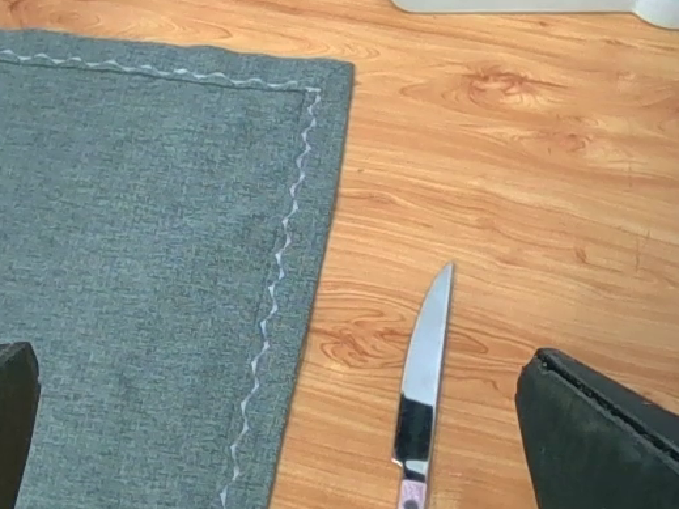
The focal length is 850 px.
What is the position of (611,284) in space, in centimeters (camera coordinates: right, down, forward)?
(14.0, 1.6, 44.9)

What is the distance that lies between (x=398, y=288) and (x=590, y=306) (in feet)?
0.322

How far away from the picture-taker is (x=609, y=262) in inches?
17.94

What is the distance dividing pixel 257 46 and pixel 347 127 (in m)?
0.087

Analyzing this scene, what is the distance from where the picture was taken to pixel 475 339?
0.431 meters

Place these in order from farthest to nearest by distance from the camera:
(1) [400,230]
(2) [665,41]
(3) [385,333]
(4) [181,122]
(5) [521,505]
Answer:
(2) [665,41] → (4) [181,122] → (1) [400,230] → (3) [385,333] → (5) [521,505]

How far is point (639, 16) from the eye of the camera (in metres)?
0.546

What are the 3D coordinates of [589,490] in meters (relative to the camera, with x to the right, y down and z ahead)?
(0.034, 0.033, 0.118)

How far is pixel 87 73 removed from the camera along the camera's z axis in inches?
20.20

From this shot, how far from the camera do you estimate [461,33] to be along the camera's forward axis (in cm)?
53.7

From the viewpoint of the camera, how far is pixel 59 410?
405 millimetres

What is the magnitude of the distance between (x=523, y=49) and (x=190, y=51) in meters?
0.206

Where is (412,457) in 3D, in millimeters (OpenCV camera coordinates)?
(34, 95, 396)

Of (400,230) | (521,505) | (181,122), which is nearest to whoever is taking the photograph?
(521,505)

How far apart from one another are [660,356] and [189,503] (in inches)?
9.48

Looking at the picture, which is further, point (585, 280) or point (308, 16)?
point (308, 16)

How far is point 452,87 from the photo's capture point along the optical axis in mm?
515

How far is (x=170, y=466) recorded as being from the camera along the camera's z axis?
391mm

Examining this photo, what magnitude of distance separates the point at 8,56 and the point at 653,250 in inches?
15.66

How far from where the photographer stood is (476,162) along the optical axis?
487mm

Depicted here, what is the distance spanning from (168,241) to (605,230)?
235mm

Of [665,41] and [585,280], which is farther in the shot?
[665,41]

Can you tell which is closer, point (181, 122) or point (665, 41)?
point (181, 122)
